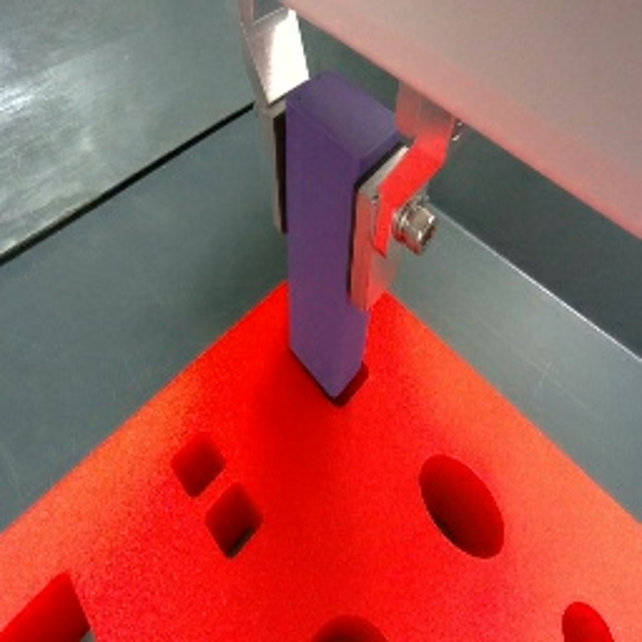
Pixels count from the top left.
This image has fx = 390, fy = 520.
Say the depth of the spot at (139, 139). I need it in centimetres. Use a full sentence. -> The spot at (139, 139) has a depth from the camera of 33.5 centimetres.
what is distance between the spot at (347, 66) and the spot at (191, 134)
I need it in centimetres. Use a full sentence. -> A string stretched from the spot at (347, 66) to the spot at (191, 134) would measure 14.9 centimetres.
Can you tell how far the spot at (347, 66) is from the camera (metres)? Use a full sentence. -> The distance from the camera to the spot at (347, 66) is 0.350 metres.
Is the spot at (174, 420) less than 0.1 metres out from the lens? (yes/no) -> no
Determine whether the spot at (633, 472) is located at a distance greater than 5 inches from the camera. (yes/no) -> yes
